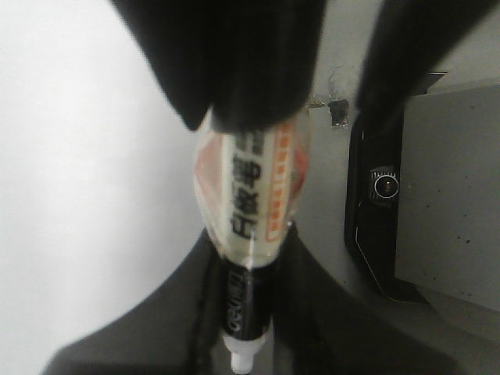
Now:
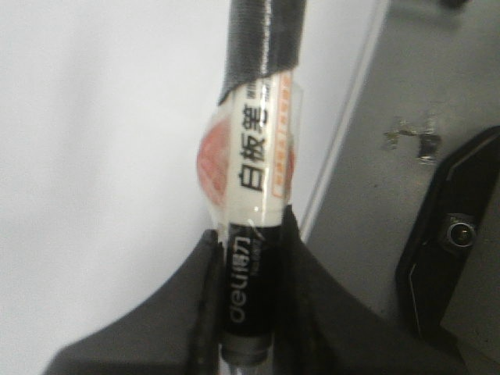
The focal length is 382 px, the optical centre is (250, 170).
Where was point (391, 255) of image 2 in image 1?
[335, 225]
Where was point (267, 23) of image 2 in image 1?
moved
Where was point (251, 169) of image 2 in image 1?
moved
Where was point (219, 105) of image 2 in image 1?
moved
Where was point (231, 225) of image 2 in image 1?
moved
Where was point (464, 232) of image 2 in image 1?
[388, 183]
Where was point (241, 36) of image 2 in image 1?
moved
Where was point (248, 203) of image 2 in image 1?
moved
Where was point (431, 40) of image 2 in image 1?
hidden
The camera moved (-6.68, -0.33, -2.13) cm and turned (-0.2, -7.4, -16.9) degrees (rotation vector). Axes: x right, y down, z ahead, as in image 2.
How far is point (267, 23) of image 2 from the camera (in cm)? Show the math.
In image 1: it moved, so can't triangulate
Depth by eye ≈ 10.5 cm
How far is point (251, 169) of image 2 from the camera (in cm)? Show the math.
In image 1: it moved, so can't triangulate
Depth by eye ≈ 10.5 cm
